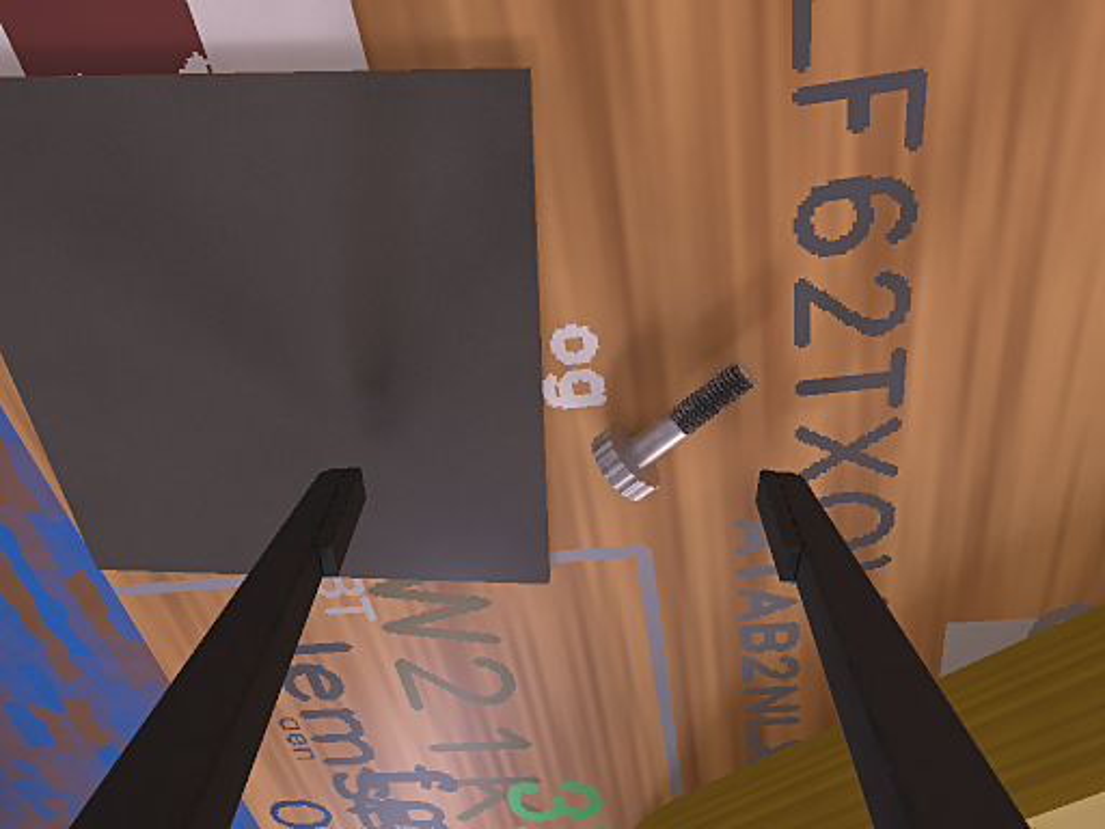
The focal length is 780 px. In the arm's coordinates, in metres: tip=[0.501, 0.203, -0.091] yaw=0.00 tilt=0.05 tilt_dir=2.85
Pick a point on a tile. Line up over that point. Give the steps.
Tile: pixel (281, 311)
Going straight down, the gripper lands at: (562, 451)
Gap right in the image ≈ -0.042 m
Gap up in the image ≈ 0.025 m
Image right, in the arm's axes = (cos(yaw), sin(yaw)) = (cos(0.00), sin(0.00)) = (1.000, 0.000)
Image up, in the arm's axes = (-sin(yaw), cos(yaw)) = (0.000, 1.000)
Move = gap right × image right + gap up × image up = -0.042 × (1.000, 0.000) + 0.025 × (0.000, 1.000) = (-0.042, 0.025) m
Goal = tip + move = (0.501, 0.203) + (-0.042, 0.025) = (0.459, 0.228) m
Length of the move = √((-0.042)² + 0.025²) = 0.049 m
Lined up already (within 0.02 m)? 0.049 ≥ 0.02, so no
